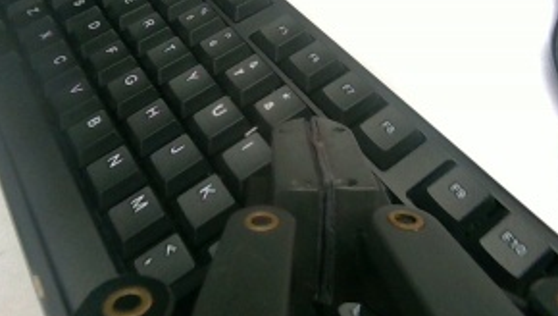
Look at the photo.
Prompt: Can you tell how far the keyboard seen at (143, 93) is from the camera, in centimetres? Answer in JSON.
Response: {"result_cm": 14.9}

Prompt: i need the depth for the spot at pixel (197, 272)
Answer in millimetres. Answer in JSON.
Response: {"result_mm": 118}

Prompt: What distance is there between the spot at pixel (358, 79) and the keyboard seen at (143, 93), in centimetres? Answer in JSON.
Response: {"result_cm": 7.7}

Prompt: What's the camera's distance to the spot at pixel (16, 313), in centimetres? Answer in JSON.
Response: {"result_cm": 13.2}

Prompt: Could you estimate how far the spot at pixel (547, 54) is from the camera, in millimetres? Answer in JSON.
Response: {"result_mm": 175}

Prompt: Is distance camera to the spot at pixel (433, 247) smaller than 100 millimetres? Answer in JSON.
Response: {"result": true}

